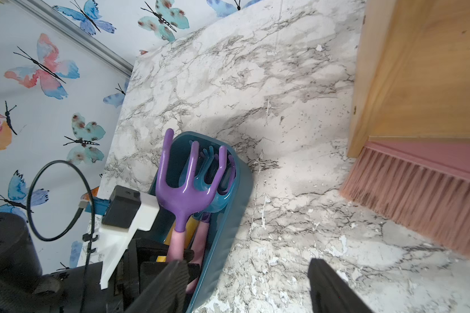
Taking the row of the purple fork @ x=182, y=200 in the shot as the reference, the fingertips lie below it.
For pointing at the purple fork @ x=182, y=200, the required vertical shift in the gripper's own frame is down.
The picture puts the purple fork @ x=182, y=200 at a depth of 22.3 centimeters.
